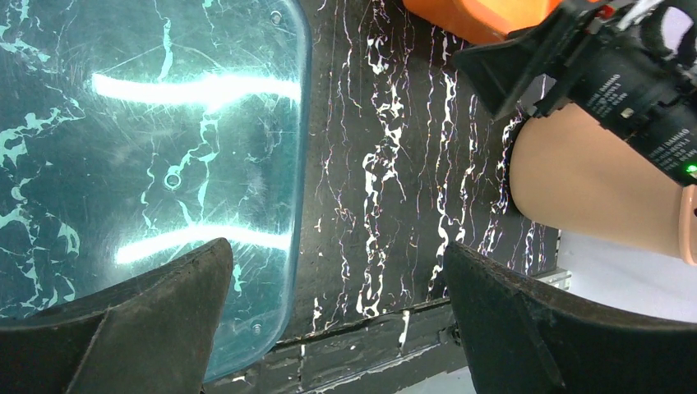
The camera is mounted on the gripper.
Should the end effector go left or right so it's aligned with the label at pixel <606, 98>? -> right
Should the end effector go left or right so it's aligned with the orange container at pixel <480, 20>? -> right
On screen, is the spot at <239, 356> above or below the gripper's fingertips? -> below
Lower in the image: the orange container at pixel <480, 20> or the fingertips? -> the fingertips
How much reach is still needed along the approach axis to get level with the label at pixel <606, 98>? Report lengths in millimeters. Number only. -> 142
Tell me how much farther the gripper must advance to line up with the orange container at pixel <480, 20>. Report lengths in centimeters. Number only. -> 28.1
